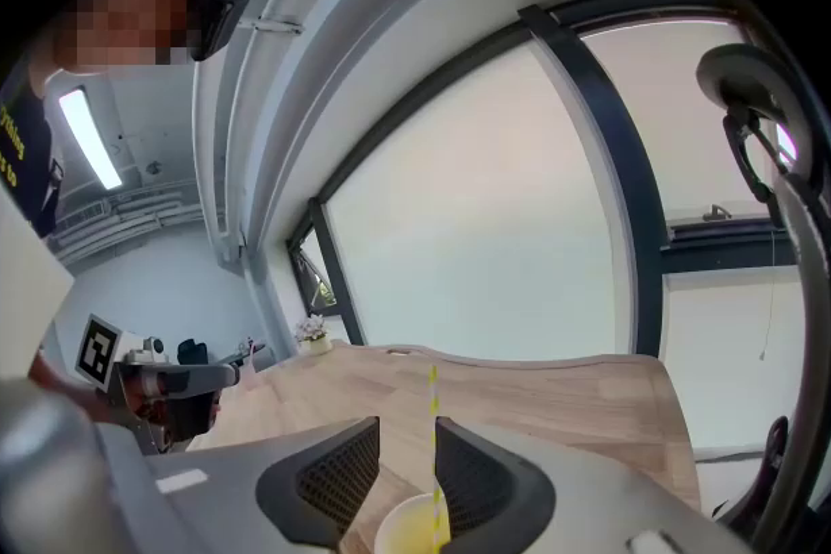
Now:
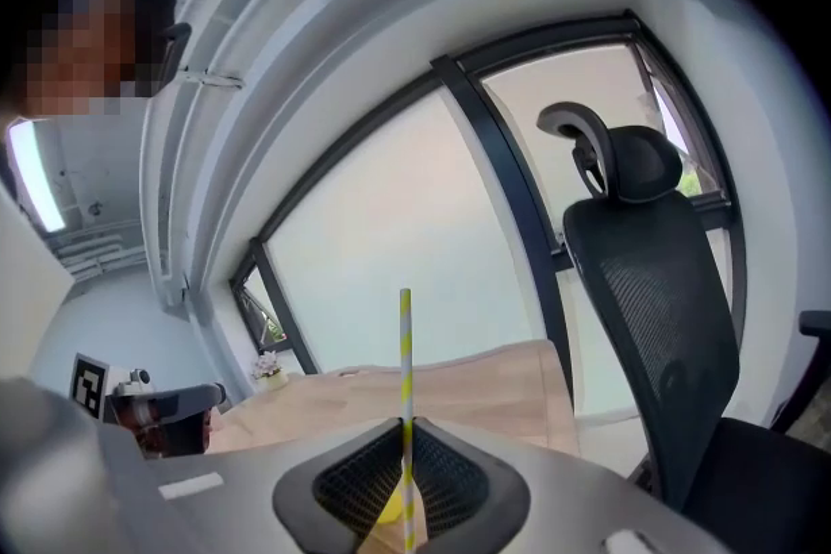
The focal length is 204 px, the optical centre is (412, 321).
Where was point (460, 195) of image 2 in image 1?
[554, 162]
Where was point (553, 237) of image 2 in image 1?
[664, 230]
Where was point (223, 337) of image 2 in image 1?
[275, 295]
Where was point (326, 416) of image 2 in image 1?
[366, 401]
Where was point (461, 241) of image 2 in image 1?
[550, 217]
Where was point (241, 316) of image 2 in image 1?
[294, 277]
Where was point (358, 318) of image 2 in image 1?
[415, 292]
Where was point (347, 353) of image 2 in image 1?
[397, 328]
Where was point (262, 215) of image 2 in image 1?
[323, 174]
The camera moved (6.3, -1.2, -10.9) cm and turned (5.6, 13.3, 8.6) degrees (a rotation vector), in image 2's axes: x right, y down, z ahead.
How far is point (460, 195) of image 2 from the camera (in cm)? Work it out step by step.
In image 1: (554, 162)
Lens distortion: too large to triangulate
Estimated depth ≈ 72.6 cm
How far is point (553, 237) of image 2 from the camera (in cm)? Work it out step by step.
In image 1: (664, 230)
Lens distortion: too large to triangulate
Estimated depth ≈ 56.4 cm
